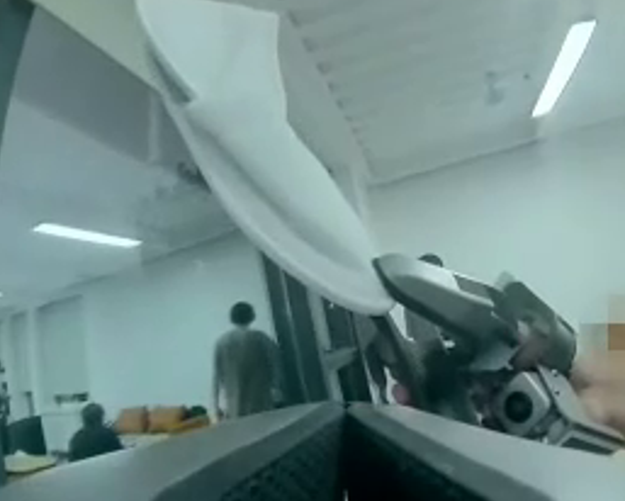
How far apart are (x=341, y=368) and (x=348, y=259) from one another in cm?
271.6

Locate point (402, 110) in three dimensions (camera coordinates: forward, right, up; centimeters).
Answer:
(286.3, 74.6, 116.8)

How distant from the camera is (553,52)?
2.243 m

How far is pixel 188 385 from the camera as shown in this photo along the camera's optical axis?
4.142 m

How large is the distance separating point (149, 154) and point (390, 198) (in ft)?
9.471

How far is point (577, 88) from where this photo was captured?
2736 mm

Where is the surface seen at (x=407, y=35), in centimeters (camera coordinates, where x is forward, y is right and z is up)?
(202.0, 58.4, 134.5)

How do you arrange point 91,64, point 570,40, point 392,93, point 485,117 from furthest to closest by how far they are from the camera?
point 485,117, point 392,93, point 570,40, point 91,64

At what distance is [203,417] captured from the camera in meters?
4.022

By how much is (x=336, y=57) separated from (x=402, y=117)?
1038 mm

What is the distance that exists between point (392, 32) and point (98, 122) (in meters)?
1.748

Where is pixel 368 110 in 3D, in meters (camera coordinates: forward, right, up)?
(2.811, 0.448, 1.135)

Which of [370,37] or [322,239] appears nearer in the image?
[322,239]

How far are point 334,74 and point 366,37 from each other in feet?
1.212

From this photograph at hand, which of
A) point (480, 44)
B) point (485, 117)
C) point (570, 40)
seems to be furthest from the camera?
point (485, 117)

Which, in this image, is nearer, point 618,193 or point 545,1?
point 545,1

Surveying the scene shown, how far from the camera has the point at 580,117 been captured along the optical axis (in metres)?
3.157

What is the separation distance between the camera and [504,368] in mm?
211

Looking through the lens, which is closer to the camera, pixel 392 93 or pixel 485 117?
pixel 392 93

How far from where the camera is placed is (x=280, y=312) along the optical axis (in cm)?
207.3

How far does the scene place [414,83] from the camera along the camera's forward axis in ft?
8.298

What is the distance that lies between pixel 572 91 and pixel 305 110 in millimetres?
2629

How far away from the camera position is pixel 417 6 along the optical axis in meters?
1.797
